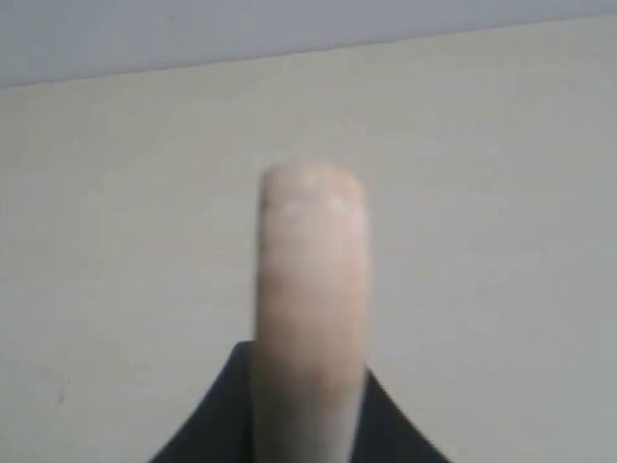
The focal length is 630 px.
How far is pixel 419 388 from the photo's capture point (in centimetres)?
27.7

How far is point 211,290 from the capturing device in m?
0.338

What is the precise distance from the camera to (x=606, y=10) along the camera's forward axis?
42.7 cm

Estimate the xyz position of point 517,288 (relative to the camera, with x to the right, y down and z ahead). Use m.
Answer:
(0.098, 0.027, 0.300)

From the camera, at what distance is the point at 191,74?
483mm

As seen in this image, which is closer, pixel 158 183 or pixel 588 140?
pixel 588 140

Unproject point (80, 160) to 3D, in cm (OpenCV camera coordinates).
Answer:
(-16.1, -5.0, 44.0)

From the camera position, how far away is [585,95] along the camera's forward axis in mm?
378

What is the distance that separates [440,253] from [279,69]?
21.1 cm

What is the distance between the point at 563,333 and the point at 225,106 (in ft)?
0.892

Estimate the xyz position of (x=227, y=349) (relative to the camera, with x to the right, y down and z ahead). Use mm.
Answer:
(-40, 58, 311)

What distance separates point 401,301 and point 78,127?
0.952 feet

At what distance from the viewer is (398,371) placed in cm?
28.5

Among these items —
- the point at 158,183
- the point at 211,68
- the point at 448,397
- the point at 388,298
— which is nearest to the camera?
the point at 448,397

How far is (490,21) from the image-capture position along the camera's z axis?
0.440 meters

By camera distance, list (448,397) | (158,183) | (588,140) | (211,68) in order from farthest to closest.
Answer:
(211,68)
(158,183)
(588,140)
(448,397)

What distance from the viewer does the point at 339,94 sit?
42.9 centimetres

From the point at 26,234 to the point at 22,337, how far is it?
82 mm

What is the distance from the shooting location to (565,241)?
1.024 feet

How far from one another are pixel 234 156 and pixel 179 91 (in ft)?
0.320

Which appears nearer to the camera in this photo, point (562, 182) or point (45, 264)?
point (562, 182)

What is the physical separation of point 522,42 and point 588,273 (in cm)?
19.2

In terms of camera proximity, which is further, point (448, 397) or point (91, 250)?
point (91, 250)
